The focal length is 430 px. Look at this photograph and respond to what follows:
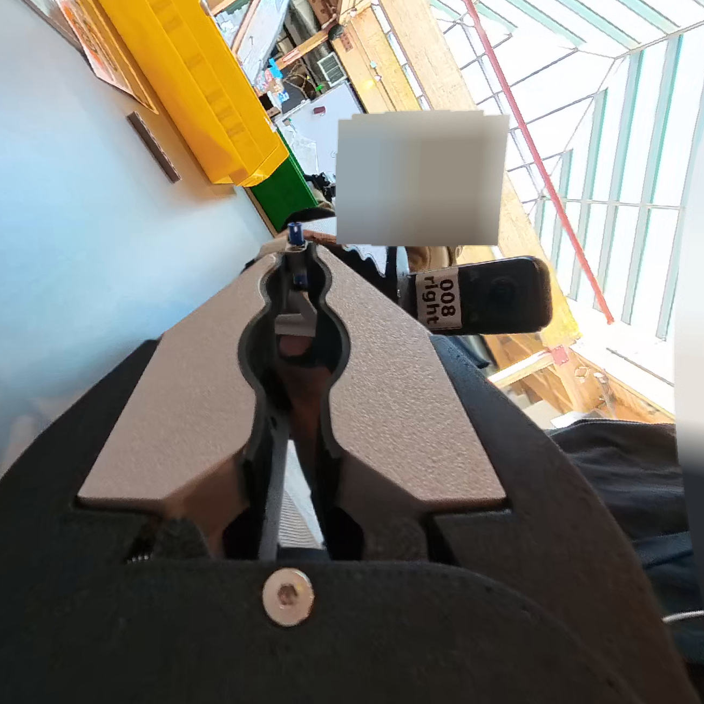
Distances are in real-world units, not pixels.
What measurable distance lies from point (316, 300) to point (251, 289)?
25 mm

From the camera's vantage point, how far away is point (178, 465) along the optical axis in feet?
0.227

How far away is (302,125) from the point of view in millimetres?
3659

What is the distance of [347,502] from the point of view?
0.077 metres

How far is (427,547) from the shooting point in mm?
66

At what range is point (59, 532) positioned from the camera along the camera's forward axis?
0.197 ft

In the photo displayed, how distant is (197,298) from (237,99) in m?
0.318

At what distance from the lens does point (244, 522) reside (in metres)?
0.197

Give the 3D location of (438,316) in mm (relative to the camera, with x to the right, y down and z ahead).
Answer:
(54, -25, 291)

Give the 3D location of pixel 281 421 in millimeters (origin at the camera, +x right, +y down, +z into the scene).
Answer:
(-51, 47, 308)

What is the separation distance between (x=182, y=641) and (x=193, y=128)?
57.5 cm

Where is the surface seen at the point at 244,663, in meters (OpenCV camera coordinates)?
(-0.012, 0.032, 0.049)

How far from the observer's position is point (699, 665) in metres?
0.238

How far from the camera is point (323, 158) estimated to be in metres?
3.747

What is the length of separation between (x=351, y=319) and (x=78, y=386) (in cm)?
12.4

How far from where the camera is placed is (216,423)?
2.98 inches
